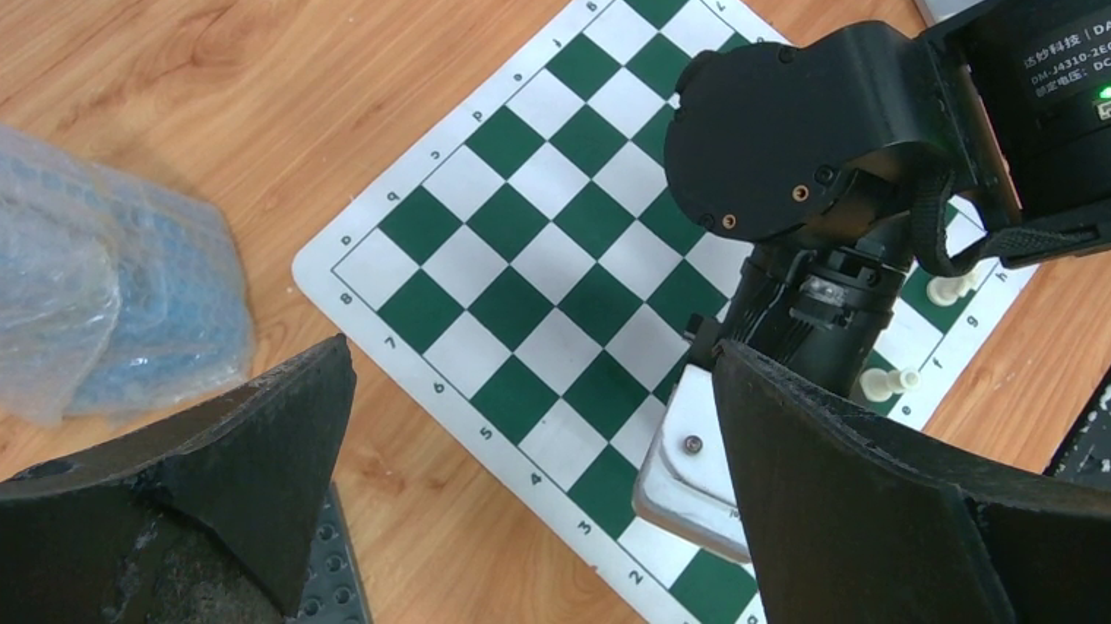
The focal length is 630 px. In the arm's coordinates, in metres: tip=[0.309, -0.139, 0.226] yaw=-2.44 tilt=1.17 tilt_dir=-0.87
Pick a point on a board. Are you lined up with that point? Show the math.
Board: pixel (512, 272)
Spot straight below the gripper: (530, 416)
Offset right in the picture: about -0.013 m
Offset up in the picture: about 0.083 m
Picture right, in the arm's axes = (cos(yaw), sin(yaw)) = (cos(-2.44), sin(-2.44)) = (-0.764, -0.645)
Picture up, in the arm's axes = (-sin(yaw), cos(yaw)) = (0.645, -0.764)
Move = offset right * picture right + offset up * picture up = -0.013 * (-0.764, -0.645) + 0.083 * (0.645, -0.764) = (0.063, -0.055) m
Goal = tip + move = (0.309, -0.139) + (0.063, -0.055) = (0.372, -0.194) m
Distance to move = sqrt(0.063^2 + (-0.055)^2) = 0.084 m
Lined up (within 0.02 m)? 0.084 >= 0.02, so no
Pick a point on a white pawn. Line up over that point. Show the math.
White pawn: pixel (952, 294)
Spot straight below the gripper: (530, 416)
Offset right in the picture: about 0.253 m
Offset up in the picture: about 0.075 m
Picture right, in the arm's axes = (cos(yaw), sin(yaw)) = (cos(-2.44), sin(-2.44)) = (-0.764, -0.645)
Picture up, in the arm's axes = (-sin(yaw), cos(yaw)) = (0.645, -0.764)
Move = offset right * picture right + offset up * picture up = 0.253 * (-0.764, -0.645) + 0.075 * (0.645, -0.764) = (-0.145, -0.220) m
Goal = tip + move = (0.309, -0.139) + (-0.145, -0.220) = (0.164, -0.359) m
Distance to move = sqrt((-0.145)^2 + (-0.220)^2) = 0.263 m
Lined up before moving (within 0.02 m)? 0.263 >= 0.02, so no
